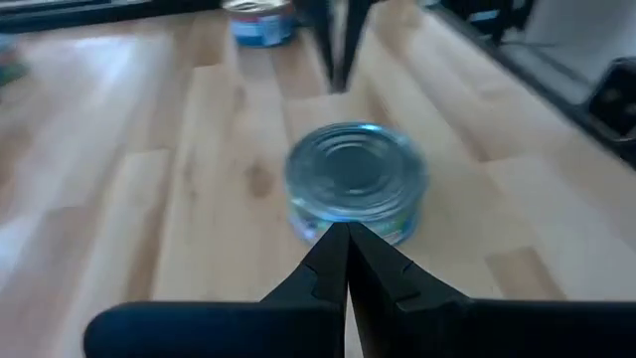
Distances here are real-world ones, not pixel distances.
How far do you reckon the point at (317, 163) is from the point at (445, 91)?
My estimate is 18.4 centimetres.
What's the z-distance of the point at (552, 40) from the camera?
Estimated at 223.3 centimetres.
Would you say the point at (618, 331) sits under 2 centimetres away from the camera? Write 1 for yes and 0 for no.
0
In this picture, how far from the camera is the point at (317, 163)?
Looks like 18.1 centimetres.
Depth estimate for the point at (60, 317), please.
It's about 16.9 centimetres away.
